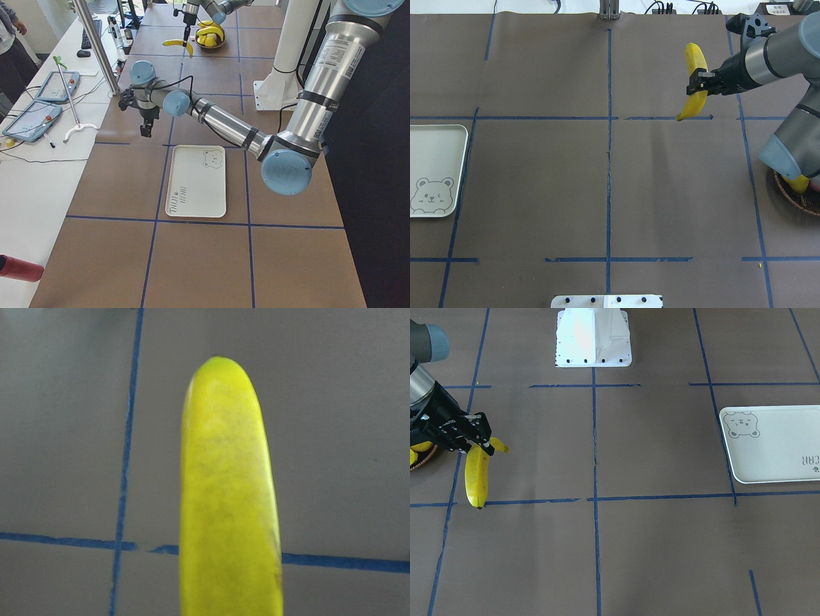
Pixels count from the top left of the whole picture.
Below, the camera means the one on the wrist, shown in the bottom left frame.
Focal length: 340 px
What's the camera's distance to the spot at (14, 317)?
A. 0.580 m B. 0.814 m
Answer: A. 0.580 m
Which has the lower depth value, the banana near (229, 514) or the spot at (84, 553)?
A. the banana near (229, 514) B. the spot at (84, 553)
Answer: A. the banana near (229, 514)
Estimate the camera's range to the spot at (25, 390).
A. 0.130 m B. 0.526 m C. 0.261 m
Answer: B. 0.526 m
